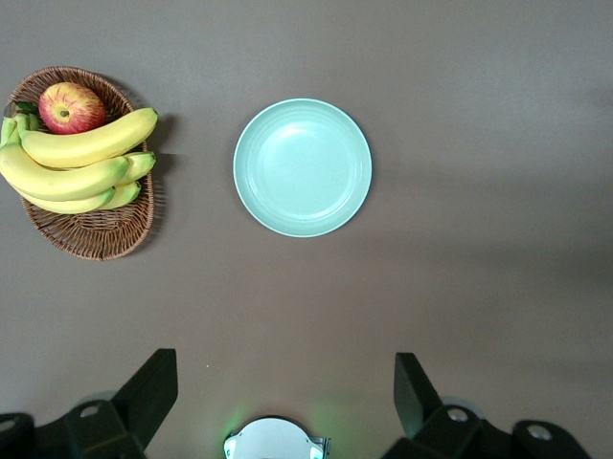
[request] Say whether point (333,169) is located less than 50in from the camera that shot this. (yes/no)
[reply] yes
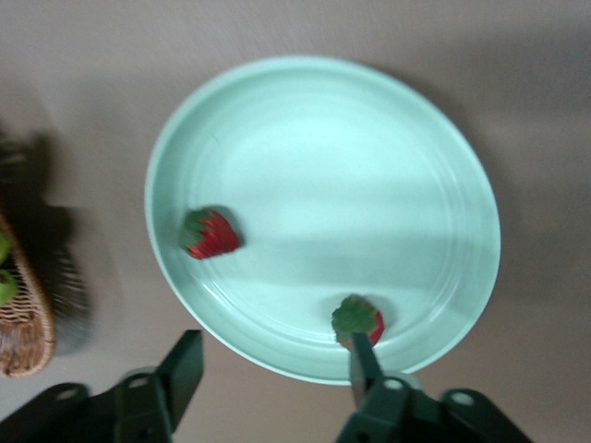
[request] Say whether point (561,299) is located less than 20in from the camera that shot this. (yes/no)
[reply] yes
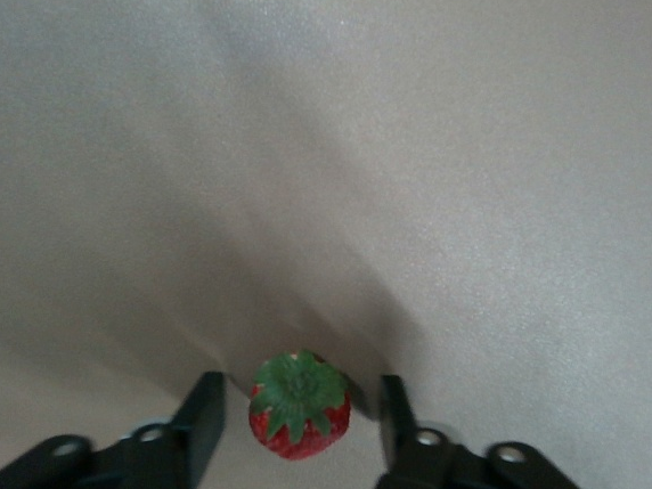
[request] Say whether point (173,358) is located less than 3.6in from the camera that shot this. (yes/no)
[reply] no
